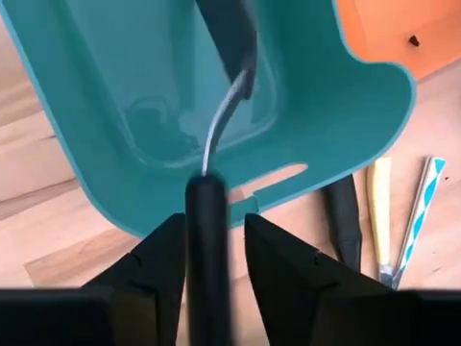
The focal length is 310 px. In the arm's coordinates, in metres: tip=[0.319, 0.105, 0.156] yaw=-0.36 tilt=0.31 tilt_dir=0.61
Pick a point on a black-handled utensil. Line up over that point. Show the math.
Black-handled utensil: at (206, 208)
Spot straight below the gripper: (216, 230)
Offset right in the image ≈ -0.004 m
Offset up in the image ≈ 0.008 m
Image right, in the arm's axes = (cos(yaw), sin(yaw)) = (cos(-0.36), sin(-0.36)) = (0.936, -0.352)
Image up, in the arm's axes = (-sin(yaw), cos(yaw)) = (0.352, 0.936)
Move = offset right × image right + offset up × image up = -0.004 × (0.936, -0.352) + 0.008 × (0.352, 0.936) = (-0.001, 0.009) m
New position = tip + move = (0.319, 0.105) + (-0.001, 0.009) = (0.318, 0.114) m
Distance to move = √((-0.001)² + 0.009²) = 0.009 m
Lined up before moving (within 0.02 m)? 0.009 < 0.02, so yes
